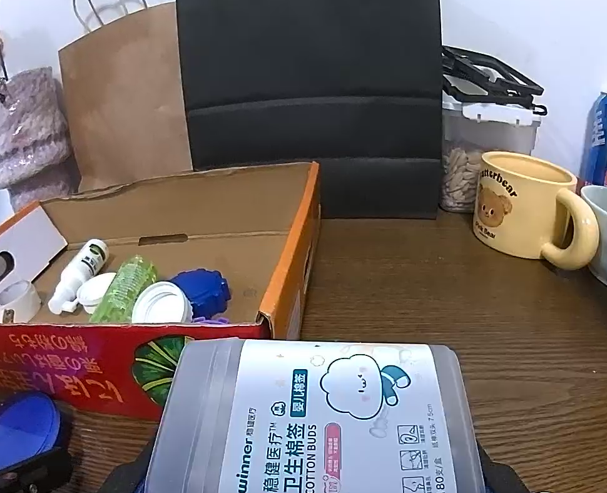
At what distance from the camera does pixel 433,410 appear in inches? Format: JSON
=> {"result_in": 3.4}
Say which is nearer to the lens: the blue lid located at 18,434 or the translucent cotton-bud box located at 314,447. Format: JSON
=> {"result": "translucent cotton-bud box"}
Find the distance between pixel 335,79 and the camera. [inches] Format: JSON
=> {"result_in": 13.4}
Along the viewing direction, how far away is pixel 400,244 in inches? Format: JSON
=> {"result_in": 13.3}
